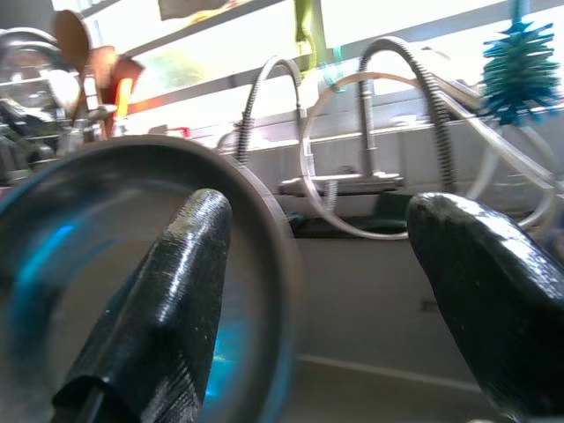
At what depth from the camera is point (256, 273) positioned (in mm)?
161

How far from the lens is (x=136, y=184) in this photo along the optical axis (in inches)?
7.88

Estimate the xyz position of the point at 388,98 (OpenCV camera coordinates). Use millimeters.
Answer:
(152, -155, 506)

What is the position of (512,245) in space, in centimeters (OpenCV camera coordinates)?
(4.2, 0.7, 6.4)

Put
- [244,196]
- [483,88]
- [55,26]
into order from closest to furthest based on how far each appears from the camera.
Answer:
1. [244,196]
2. [483,88]
3. [55,26]

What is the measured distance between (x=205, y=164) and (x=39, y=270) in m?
0.11

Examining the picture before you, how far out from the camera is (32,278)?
0.19 metres

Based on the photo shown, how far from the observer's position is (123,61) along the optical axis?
0.62 meters

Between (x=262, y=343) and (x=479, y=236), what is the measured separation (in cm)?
10.6

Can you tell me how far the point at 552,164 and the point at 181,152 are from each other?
34.0cm

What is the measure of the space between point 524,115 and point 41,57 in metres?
0.74

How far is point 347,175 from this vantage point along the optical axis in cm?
50.3

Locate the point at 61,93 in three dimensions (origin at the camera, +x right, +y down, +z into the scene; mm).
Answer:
(-389, -197, 615)

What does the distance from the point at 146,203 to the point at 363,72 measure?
0.36m

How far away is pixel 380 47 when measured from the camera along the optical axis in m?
0.42

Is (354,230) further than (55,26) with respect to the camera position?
No

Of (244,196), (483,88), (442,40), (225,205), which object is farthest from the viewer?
(442,40)

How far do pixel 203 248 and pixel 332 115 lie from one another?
1.617ft

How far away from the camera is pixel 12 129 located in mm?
605

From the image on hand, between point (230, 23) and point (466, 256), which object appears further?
point (230, 23)

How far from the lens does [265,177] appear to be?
0.61m

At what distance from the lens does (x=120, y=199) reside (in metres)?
0.20

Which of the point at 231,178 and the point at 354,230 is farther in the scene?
the point at 354,230
